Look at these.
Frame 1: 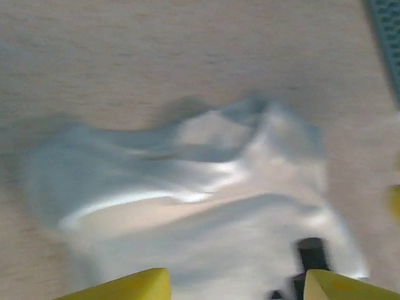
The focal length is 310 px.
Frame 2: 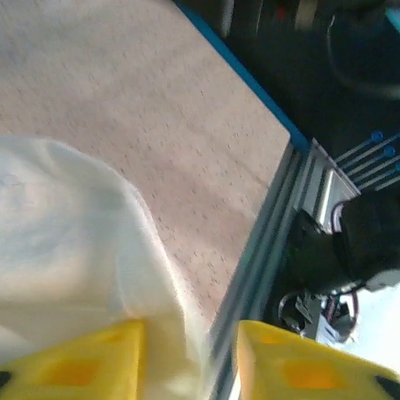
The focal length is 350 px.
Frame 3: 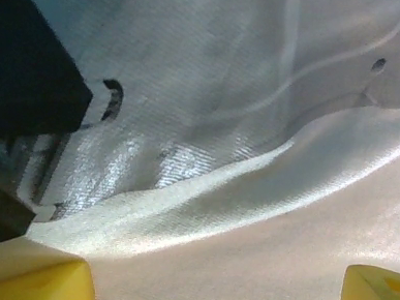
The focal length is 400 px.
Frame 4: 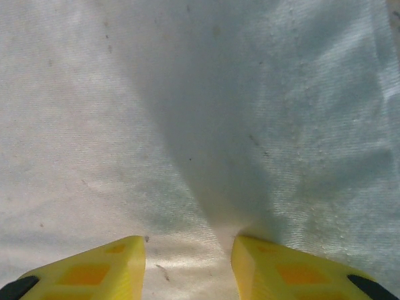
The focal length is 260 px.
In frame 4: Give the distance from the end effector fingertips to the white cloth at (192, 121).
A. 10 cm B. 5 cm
B
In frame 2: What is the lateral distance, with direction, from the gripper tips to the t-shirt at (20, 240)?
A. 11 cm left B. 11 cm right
A
